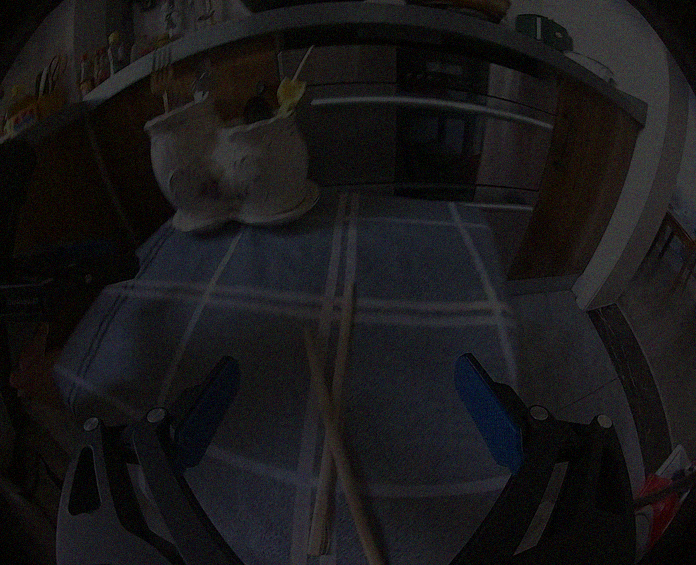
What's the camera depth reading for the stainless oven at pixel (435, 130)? 43.8 centimeters
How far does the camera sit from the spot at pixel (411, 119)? 42.3 centimeters
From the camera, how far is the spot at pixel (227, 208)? 26.8 centimeters
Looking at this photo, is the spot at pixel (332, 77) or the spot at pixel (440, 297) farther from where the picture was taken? the spot at pixel (332, 77)
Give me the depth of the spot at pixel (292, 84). 20.4 centimeters
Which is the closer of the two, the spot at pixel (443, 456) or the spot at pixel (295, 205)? the spot at pixel (443, 456)
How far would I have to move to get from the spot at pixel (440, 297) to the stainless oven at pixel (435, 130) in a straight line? 40.5 centimeters
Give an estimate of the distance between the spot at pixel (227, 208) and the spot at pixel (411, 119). 37.5 centimeters
